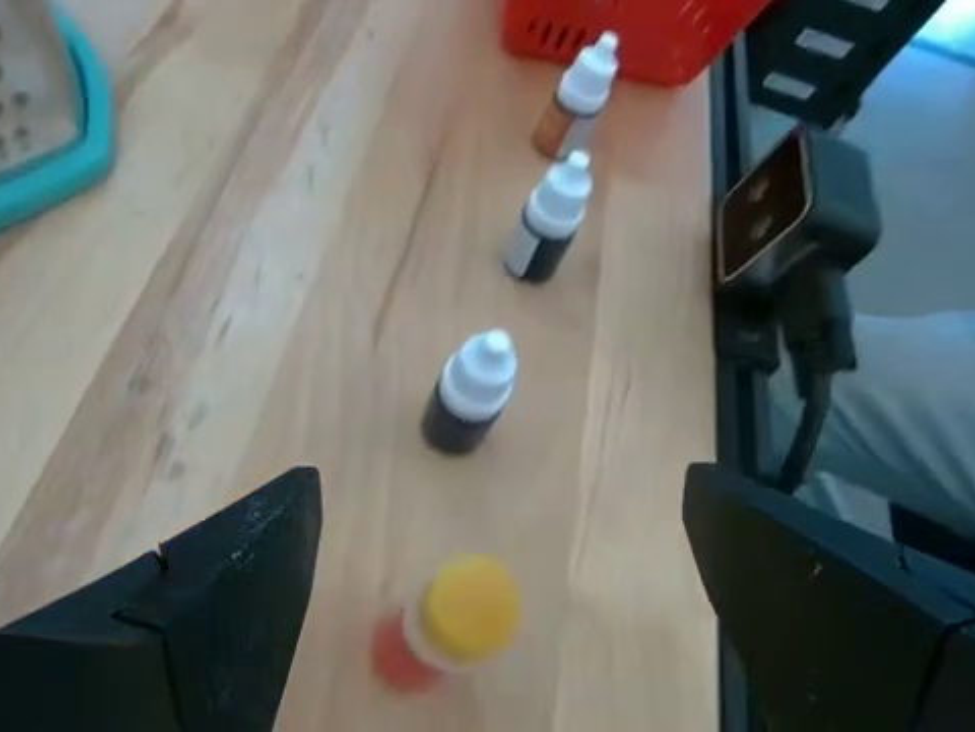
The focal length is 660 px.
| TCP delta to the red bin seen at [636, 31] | 2.8 inches to the right, then 3.8 inches up, then 8.0 inches forward. |
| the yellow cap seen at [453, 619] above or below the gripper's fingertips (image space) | Below. |
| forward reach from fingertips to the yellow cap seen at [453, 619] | 0.4 inches. |
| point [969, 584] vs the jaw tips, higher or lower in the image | Lower. |
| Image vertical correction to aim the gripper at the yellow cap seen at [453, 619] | Down. |
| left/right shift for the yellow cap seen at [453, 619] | 0.3 inches to the left. |
